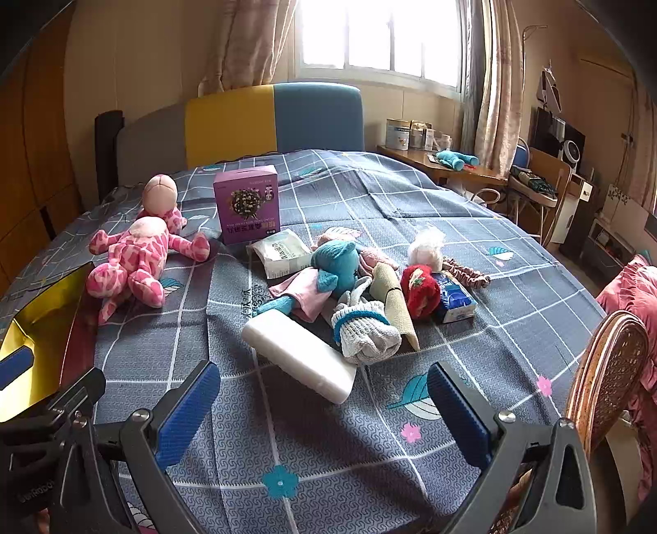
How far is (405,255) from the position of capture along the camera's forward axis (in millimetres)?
392

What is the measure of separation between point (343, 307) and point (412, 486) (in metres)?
0.179

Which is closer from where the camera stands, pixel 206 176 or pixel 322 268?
pixel 322 268

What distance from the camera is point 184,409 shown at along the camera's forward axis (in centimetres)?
7.4

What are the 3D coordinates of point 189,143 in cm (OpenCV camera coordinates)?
(-53.5, -57.9, 79.2)

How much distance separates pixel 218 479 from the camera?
14.1 cm

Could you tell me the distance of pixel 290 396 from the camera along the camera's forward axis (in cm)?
20.3

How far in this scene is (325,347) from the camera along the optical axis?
0.713 feet

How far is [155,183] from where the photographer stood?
0.338 metres

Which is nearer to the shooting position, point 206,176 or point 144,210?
point 144,210

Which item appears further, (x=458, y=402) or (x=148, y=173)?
(x=148, y=173)

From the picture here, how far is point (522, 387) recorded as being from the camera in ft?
0.633

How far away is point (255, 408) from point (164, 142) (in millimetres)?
1080

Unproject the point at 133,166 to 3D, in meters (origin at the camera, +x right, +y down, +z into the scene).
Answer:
(-0.817, -0.523, 0.770)

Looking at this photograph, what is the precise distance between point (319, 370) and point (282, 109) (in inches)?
39.54

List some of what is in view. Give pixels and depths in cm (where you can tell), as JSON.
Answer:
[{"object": "purple carton", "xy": [249, 203], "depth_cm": 37.5}, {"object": "white packet", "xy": [279, 253], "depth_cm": 36.0}, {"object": "white foam block", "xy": [300, 357], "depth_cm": 18.4}, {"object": "blue band", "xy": [361, 315]}, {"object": "pink spotted plush doll", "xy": [140, 255], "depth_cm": 27.7}, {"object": "white fluffy ball", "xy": [426, 242], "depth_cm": 31.9}]

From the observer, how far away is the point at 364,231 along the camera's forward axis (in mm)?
450

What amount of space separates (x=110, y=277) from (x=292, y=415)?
27.5 cm
